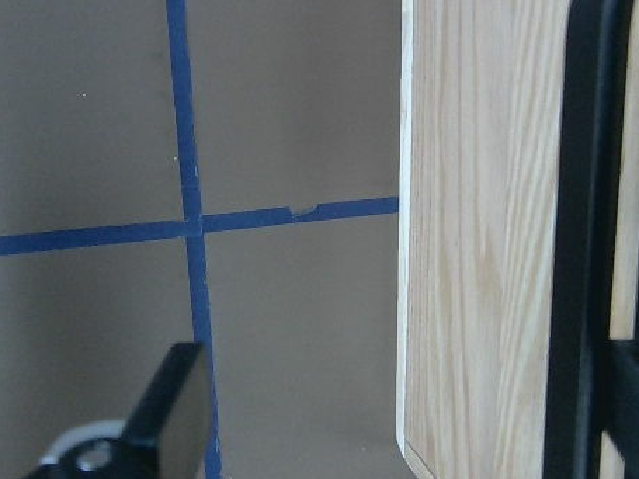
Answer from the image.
### Please report the distance between the lens and the handle @ (x=583, y=217).
0.135 m.

### Depth estimate for the point at (x=402, y=56), please.
0.367 m.

### What's the range from the camera to the point at (x=344, y=417)?
0.409 m.

### how far apart the handle @ (x=583, y=217) and the point at (x=3, y=475)
0.345 m.

### Tell me: the point at (x=325, y=80) or the point at (x=624, y=200), which is nearer the camera?
The point at (x=624, y=200).

### Find the depth of the point at (x=216, y=306).
0.374 m.

### depth of the point at (x=3, y=475)
0.365 m.

### Between the point at (x=402, y=56) and the point at (x=624, y=200), how far is it?
0.209 m.

